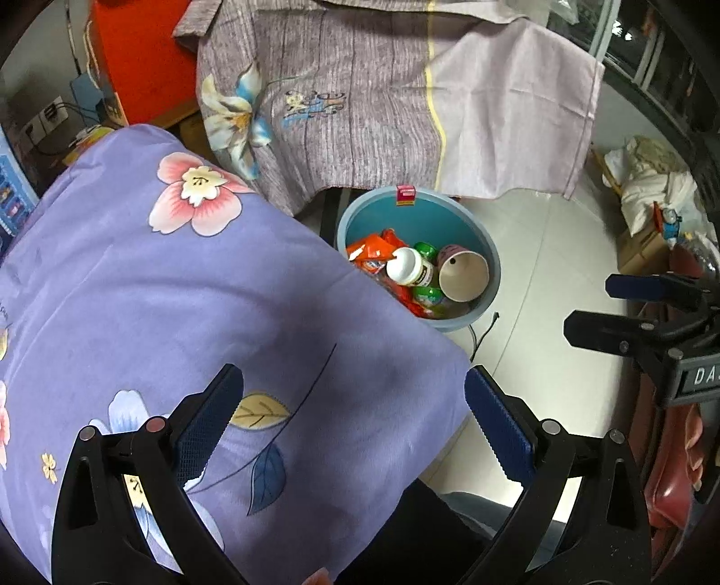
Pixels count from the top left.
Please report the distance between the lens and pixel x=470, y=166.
19.3 in
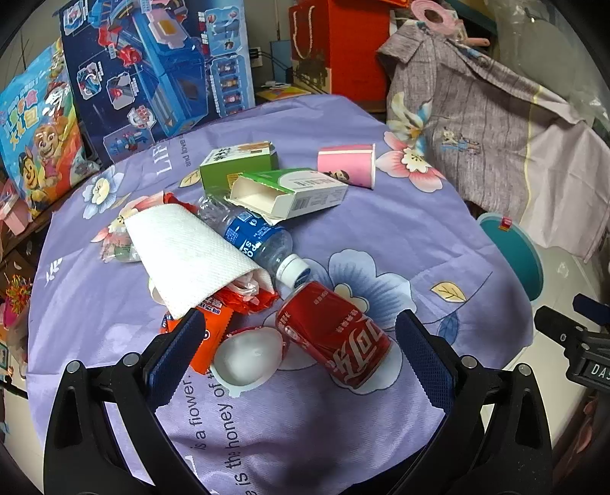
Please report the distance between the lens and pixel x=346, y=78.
21.2 in
